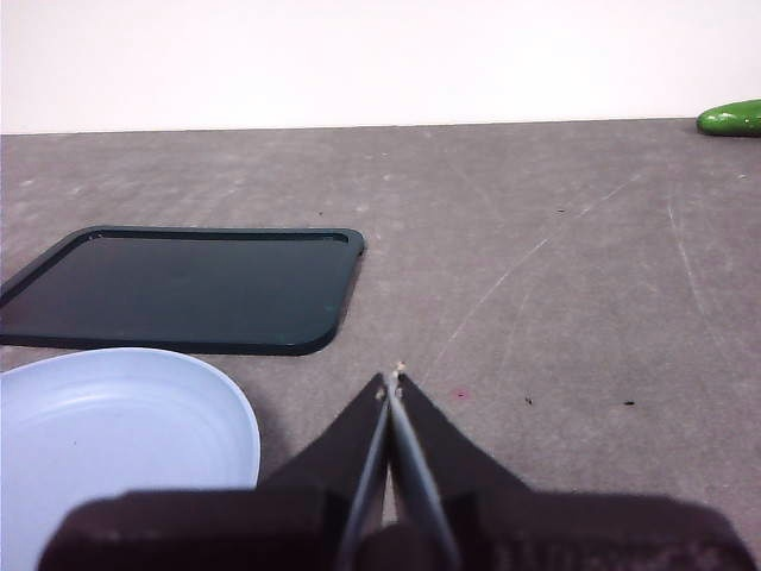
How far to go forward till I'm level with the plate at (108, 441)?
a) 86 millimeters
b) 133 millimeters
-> b
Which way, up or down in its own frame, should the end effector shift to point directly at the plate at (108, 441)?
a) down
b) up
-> a
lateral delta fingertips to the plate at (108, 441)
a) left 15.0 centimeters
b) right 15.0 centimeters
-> a
